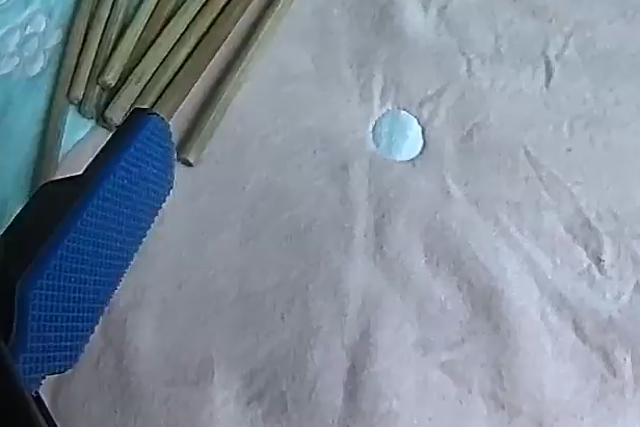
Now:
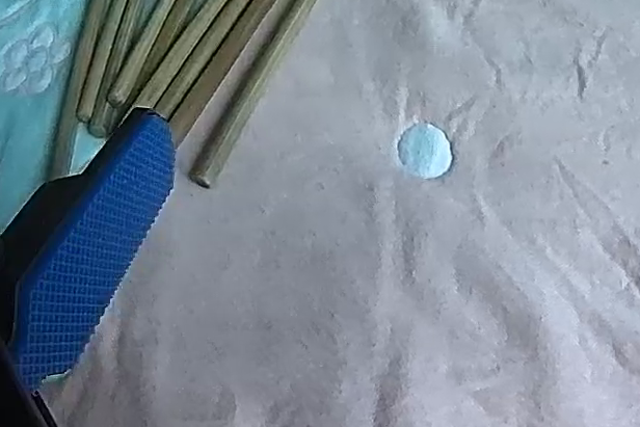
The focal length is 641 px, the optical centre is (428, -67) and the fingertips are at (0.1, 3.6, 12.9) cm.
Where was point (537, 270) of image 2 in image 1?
[502, 248]
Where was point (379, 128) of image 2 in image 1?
[355, 112]
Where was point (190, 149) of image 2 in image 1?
[177, 128]
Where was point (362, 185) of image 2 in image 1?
[337, 165]
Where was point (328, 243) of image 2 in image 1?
[305, 219]
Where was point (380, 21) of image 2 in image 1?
[359, 12]
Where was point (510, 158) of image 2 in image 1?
[478, 143]
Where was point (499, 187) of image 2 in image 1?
[467, 169]
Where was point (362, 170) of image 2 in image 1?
[338, 152]
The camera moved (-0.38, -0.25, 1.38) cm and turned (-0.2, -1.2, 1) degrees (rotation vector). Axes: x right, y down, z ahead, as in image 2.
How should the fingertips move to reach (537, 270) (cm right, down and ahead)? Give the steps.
In image 1: (502, 248)
Lens distortion: too large to triangulate
Depth by eye ≈ 17.7 cm
Right of the camera ≈ 3.4 cm
Down from the camera ≈ 10.5 cm
Offset = (right, down, depth) - fingertips = (3.4, 10.5, 17.7) - (0.1, 3.6, 12.9) = (3.3, 6.9, 4.8) cm
Between the fingers? no
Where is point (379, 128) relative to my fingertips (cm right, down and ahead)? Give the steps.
In image 1: (355, 112)
Lens distortion: small
Corrected for the turn = (355, 112) rotated by (0.2, 1.2, -1) degrees = (372, 110)
Disparity in y = 110 - 128 = -18 px
Pixels from centre = 110 - (-67) = 177 px
Depth = (focal length * move down - pixels from centre * move ahead) / disparity = (641 * (-0.25) - 177 * 1.38) / (-18) = (-160.25 - 244.26) / (-18) = -404.51 / (-18) = 22.5 cm
Right of the camera ≈ -1.8 cm
Down from the camera ≈ 7.1 cm
Offset = (right, down, depth) - fingertips = (-1.8, 7.1, 22.5) - (0.1, 3.6, 12.9) = (-1.9, 3.5, 9.6) cm
Between the fingers? no
